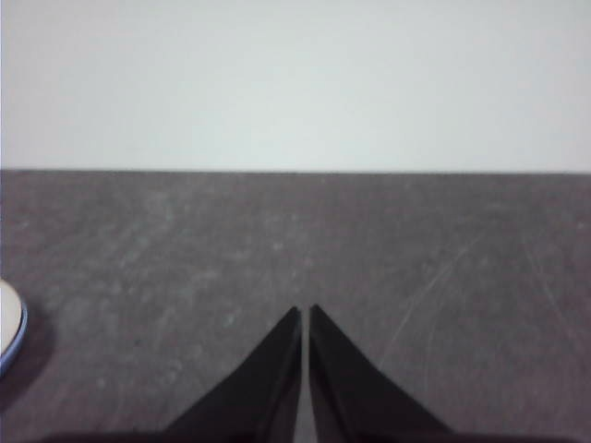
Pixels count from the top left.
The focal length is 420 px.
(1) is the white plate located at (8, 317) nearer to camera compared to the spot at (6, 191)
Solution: yep
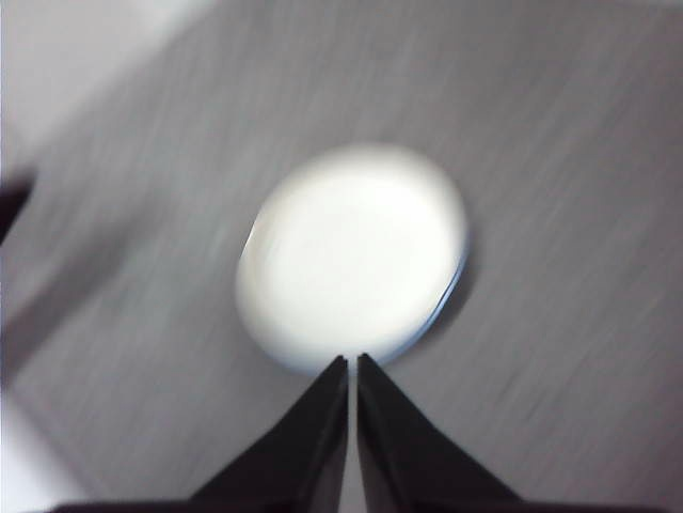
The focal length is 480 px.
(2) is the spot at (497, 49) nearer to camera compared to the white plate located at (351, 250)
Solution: nope
